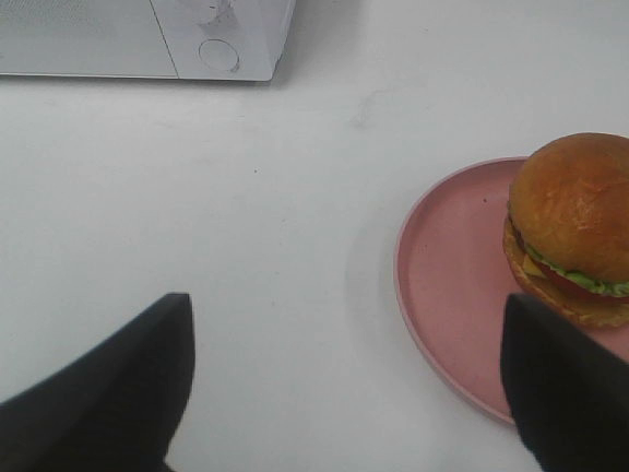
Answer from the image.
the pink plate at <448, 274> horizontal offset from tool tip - 8 centimeters right
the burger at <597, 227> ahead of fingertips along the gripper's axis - 17 centimeters
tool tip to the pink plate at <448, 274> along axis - 24 centimeters
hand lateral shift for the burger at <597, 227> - 14 centimeters right
